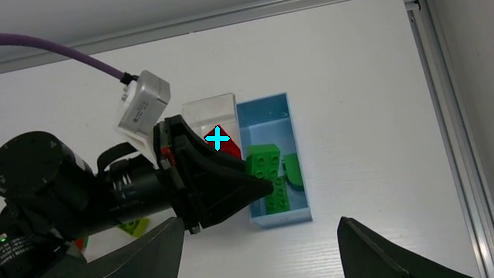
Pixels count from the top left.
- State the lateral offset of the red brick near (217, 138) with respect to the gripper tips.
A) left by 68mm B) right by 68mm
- A
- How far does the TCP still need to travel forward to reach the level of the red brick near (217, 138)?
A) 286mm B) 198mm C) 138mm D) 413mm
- A
